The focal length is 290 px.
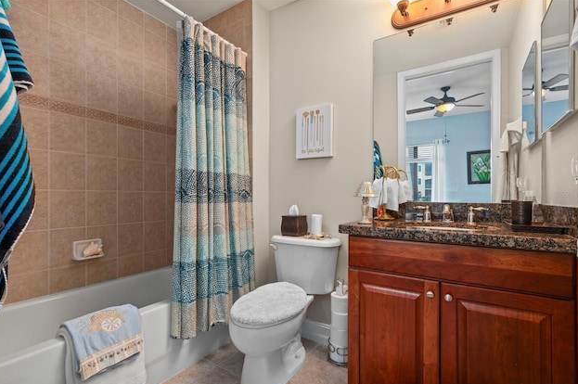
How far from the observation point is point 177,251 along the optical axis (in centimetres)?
165

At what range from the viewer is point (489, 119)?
1.58 metres

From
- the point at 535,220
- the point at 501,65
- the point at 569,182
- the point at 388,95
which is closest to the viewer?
the point at 569,182

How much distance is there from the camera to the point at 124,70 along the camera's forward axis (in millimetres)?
2216

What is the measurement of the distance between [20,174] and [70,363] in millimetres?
914

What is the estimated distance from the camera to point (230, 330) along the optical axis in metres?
1.49

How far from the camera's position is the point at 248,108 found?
7.33 feet

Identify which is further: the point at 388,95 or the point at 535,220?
the point at 388,95

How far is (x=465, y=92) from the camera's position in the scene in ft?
5.36

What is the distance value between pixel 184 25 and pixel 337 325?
2064 mm

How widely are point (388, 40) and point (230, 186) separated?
1.40 meters

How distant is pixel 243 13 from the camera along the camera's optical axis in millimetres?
2271

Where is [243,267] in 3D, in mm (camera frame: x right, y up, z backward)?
(-325, -541, -2048)

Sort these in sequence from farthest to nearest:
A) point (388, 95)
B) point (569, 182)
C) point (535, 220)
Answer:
1. point (388, 95)
2. point (535, 220)
3. point (569, 182)

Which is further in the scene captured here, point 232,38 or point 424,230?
point 232,38

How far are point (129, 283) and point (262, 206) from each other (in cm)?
113

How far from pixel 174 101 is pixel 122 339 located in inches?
78.4

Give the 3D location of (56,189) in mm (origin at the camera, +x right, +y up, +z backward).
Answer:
(-1494, 14, -1832)

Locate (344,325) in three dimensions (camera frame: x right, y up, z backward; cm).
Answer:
(35, -83, -180)

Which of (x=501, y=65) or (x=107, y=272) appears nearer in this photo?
(x=501, y=65)

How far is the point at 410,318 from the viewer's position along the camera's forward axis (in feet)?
4.03

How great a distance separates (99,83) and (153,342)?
179 centimetres

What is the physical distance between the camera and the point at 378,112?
1.89 m
